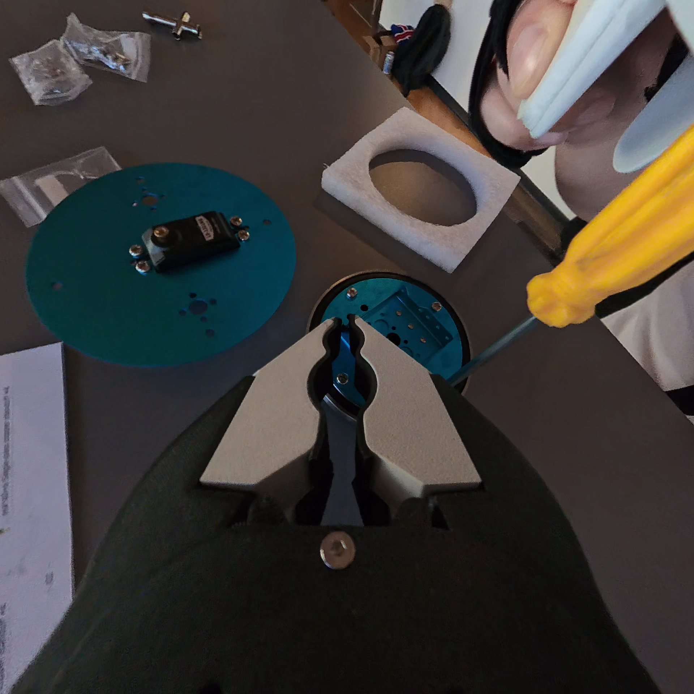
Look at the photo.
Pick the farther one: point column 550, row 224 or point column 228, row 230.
Point column 550, row 224 is the farther one.
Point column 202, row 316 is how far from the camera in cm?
The camera is 13.6 centimetres from point column 202, row 316.
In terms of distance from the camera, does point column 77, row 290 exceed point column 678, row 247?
yes
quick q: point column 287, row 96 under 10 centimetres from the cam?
no
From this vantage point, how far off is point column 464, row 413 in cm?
8.2 centimetres, roughly.
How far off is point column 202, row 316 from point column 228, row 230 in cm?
Approximately 4.7 centimetres.
